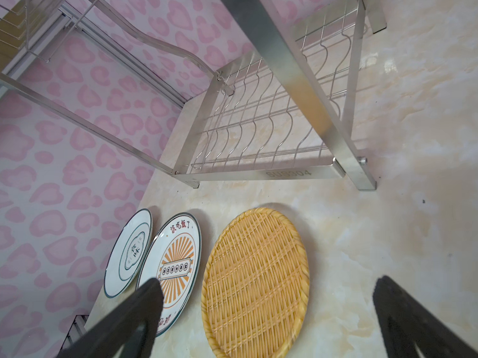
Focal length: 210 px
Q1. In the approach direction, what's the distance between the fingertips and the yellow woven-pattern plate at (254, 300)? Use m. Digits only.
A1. 0.113

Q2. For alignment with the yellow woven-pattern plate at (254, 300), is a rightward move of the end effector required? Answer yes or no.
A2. no

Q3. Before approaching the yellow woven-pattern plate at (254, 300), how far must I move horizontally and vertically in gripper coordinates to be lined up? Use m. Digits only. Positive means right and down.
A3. (-0.016, 0.177)

